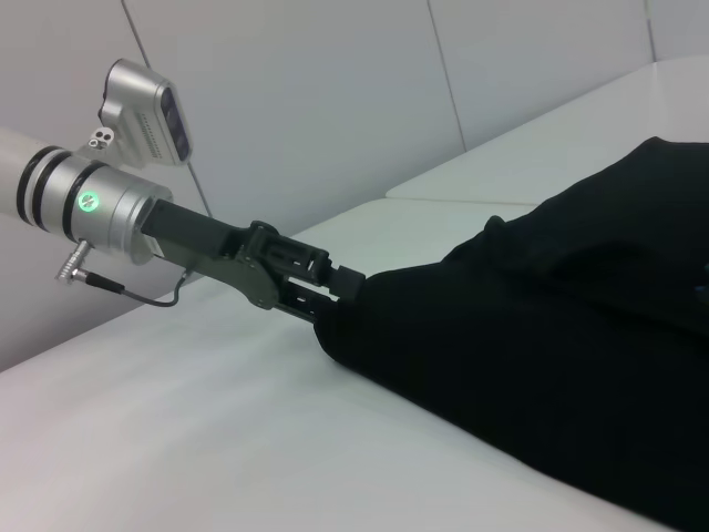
### As seen in the photo, which lies farther from the camera: the spot at <11, 505> or the spot at <167, 30>?
A: the spot at <11, 505>
B: the spot at <167, 30>
B: the spot at <167, 30>

### The spot at <497, 375> and the spot at <556, 503>: which is further from the camera?
A: the spot at <497, 375>
B: the spot at <556, 503>
A: the spot at <497, 375>

### From the camera's viewpoint, is the spot at <531, 239> closer in than the spot at <376, 238>?
A: No
B: Yes
B: Yes

### What is the distance between the camera and the spot at <374, 420>?
A: 191 centimeters
B: 111 centimeters
C: 65 centimeters
D: 37 centimeters
D: 37 centimeters

